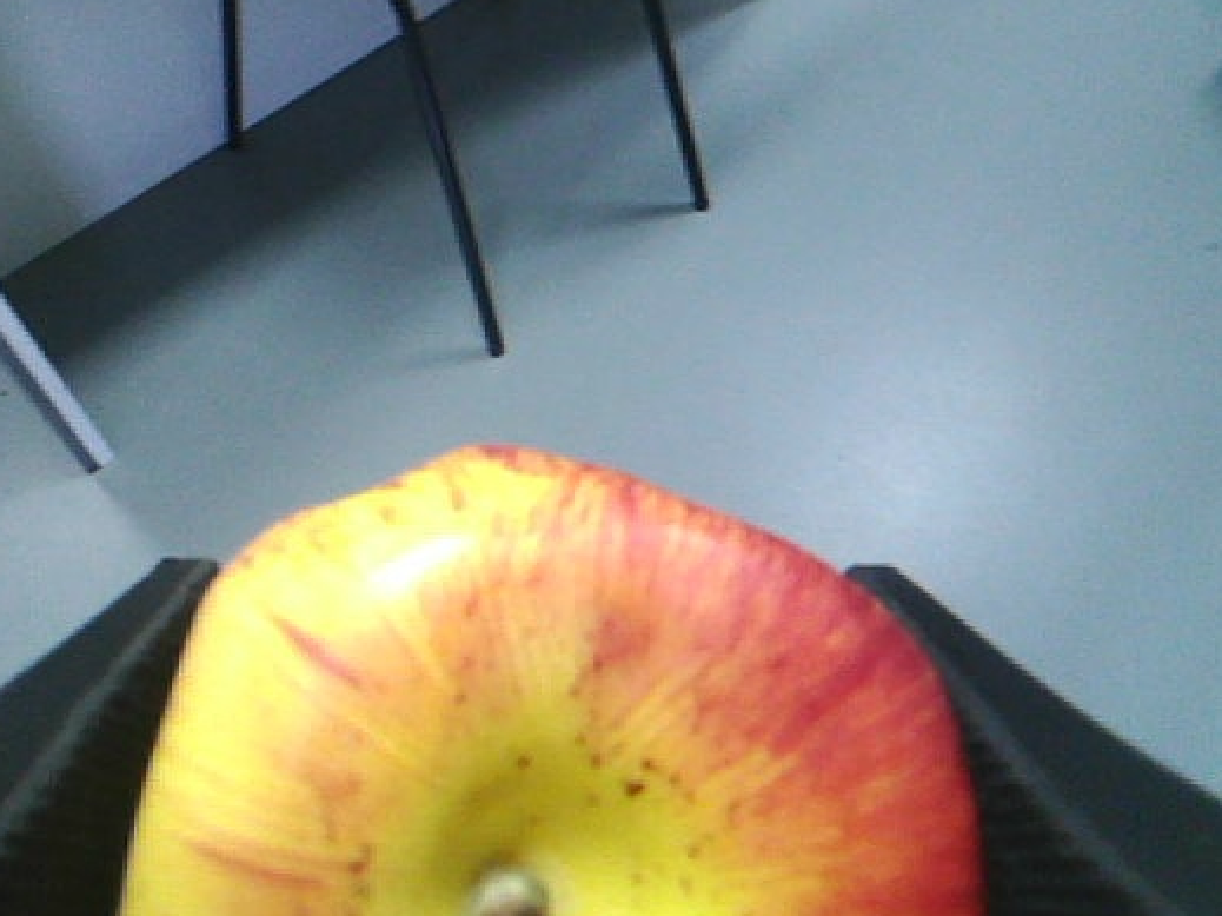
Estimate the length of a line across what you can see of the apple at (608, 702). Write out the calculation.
Physical span: about 6.2 cm
Opposite edges: (170, 702), (945, 702)
Apparent span = 945 - 170 = 775 px
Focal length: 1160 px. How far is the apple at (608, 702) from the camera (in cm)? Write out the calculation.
Distance from the camera = focal length * physical span / apparent span = 1160 * 6.2 / 775 = 9.3 cm
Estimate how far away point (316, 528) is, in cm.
10.2
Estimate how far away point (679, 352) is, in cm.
141.4
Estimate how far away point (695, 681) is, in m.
0.091
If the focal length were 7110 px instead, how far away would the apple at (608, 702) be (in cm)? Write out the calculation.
Distance from the camera = focal length * physical span / apparent span = 7110 * 6.2 / 775 = 56.9 cm
